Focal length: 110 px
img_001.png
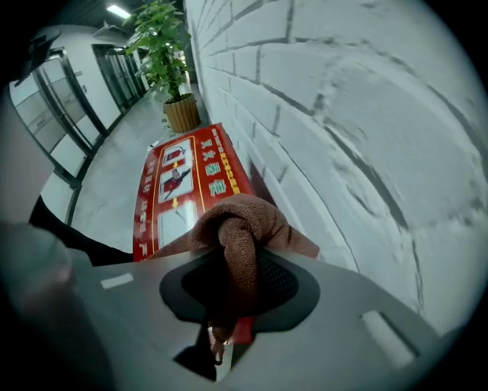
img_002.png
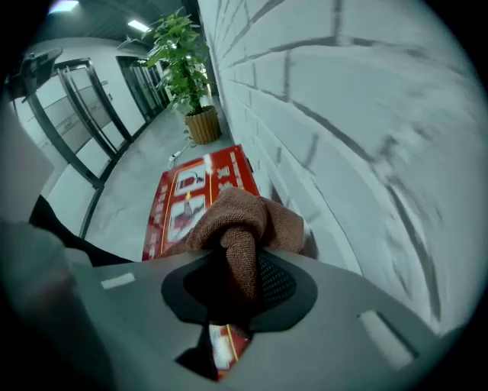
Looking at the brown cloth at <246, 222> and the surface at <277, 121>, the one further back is the surface at <277, 121>.
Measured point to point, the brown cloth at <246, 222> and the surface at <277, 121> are 15.1 cm apart.
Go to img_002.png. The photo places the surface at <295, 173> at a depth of 14.7 cm.
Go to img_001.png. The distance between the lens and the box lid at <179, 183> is 15.5 cm.
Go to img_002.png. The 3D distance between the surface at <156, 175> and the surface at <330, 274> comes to 153.6 cm.
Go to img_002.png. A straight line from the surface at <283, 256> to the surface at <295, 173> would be 11.0 cm long.
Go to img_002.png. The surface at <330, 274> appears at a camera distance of 5.2 cm.
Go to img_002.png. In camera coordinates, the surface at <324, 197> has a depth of 10.2 cm.
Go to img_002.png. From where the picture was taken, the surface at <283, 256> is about 7.9 cm away.
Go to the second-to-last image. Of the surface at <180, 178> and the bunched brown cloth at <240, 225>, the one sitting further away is the surface at <180, 178>.
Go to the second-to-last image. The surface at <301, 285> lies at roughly 4.8 cm from the camera.
